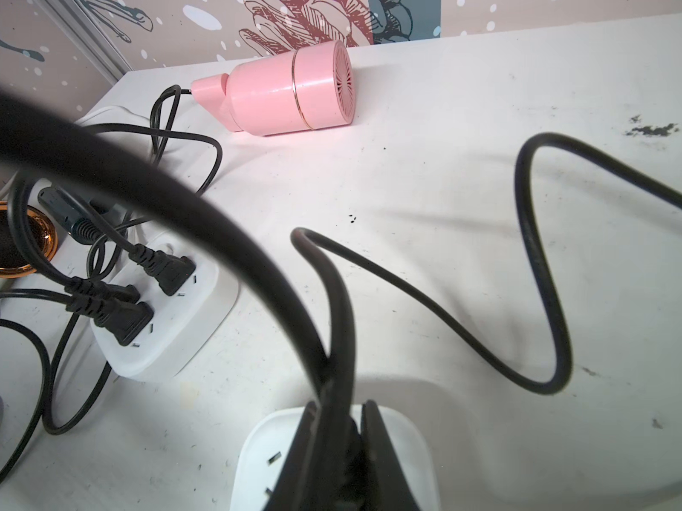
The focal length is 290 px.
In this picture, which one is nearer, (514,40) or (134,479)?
(134,479)

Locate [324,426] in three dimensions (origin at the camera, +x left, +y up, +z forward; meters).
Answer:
(0.004, -0.040, 0.072)

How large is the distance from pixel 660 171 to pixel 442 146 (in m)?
0.140

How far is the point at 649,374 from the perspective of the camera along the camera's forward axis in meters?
0.142

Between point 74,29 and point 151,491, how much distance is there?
722 mm

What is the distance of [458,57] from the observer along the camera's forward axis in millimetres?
299

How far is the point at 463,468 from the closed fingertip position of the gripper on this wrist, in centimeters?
9.2

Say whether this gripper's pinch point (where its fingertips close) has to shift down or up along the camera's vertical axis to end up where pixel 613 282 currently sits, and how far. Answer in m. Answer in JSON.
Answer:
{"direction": "up", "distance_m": 0.035}

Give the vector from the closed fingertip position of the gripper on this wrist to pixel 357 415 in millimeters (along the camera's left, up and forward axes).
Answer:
(-9, -35, 68)

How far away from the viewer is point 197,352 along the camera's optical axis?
218 mm

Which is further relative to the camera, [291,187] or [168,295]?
[291,187]

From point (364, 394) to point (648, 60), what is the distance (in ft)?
1.091

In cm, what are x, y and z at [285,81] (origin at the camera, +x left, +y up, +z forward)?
(5.0, 14.7, 25.7)

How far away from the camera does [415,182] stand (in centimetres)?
23.6

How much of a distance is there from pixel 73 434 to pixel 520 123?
0.415 metres

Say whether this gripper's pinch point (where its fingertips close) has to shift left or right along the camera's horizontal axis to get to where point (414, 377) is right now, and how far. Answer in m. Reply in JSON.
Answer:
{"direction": "right", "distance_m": 0.042}

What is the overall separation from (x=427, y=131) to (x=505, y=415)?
0.704 ft

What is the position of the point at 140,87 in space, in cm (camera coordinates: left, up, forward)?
(35.7, 27.9, 50.5)

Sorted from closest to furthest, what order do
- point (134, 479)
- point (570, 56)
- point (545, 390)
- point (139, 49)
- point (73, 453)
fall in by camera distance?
point (545, 390), point (134, 479), point (73, 453), point (570, 56), point (139, 49)

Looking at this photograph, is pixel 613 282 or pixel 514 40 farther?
pixel 514 40

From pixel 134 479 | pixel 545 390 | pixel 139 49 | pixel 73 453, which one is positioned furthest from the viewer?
pixel 139 49

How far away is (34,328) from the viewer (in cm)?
28.1

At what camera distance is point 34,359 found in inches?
10.30

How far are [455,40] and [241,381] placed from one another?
1.241 feet

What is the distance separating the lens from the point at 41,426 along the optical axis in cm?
22.5

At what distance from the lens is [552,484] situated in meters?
0.134

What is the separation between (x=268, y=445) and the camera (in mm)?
147
